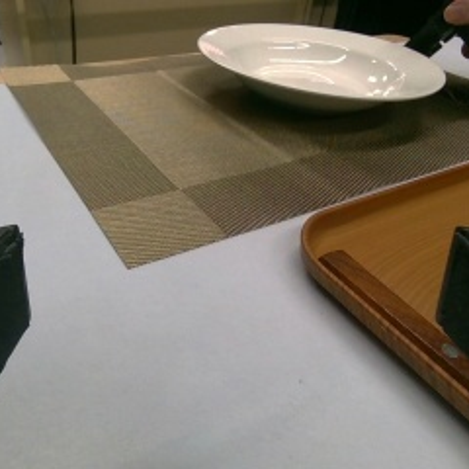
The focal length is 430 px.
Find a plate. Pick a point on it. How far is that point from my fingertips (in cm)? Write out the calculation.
Where the fingertips would meet: at (223, 262), depth ≈ 11.4 cm
Plate: at (319, 63), depth ≈ 43.5 cm
Ahead = object depth - fingertip depth = 43.5 - 11.4 = 32.1 cm
Right of the fingertips ≈ 12.6 cm
Down from the fingertips ≈ -18.4 cm
Straight-line distance = sqrt(ahead^2 + right^2 + down^2) = sqrt(32.1^2 + 12.6^2 + (-18.4)^2) = 39.1 cm
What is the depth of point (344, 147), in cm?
31.2
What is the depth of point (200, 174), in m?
0.268
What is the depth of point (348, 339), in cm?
17.2
